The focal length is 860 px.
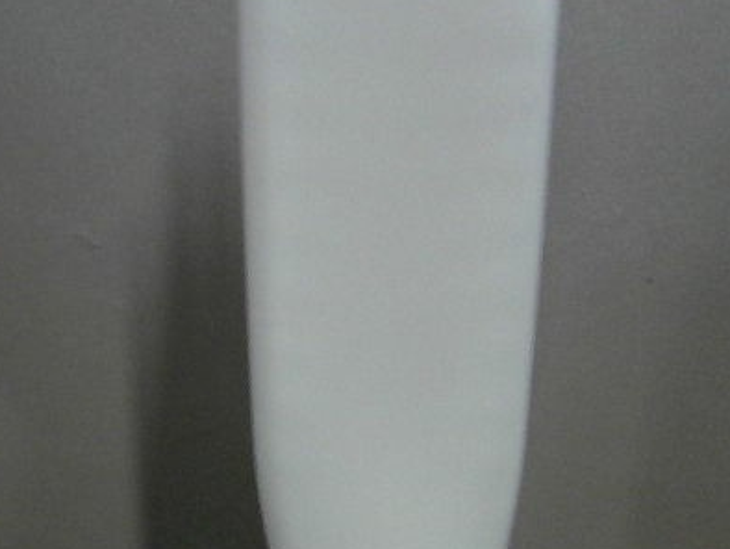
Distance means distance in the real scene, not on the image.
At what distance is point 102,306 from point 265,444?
151 mm

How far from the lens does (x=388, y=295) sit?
0.360 feet

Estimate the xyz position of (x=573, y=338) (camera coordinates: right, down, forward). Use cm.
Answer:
(6.2, 1.9, 25.8)

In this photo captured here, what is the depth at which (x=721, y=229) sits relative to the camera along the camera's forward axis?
259 mm

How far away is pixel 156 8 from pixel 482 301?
0.17 metres

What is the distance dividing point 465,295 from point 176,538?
0.18 metres

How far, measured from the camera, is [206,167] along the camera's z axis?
0.25m

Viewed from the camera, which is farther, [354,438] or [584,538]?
[584,538]

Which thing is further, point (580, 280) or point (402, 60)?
point (580, 280)

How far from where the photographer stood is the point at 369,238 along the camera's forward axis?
0.11 metres

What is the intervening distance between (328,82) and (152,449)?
0.574 ft

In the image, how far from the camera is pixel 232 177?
0.25 metres

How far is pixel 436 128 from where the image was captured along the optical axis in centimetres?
10.8

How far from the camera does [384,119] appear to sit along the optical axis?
4.24 inches

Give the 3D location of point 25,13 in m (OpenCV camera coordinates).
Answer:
(-0.098, -0.075, 0.247)

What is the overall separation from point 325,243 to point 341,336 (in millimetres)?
12

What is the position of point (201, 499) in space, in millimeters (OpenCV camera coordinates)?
(-50, 69, 255)

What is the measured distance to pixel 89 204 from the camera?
9.84 inches

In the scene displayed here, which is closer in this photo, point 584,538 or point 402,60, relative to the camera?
point 402,60

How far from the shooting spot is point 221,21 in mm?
250

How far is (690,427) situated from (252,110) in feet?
0.64
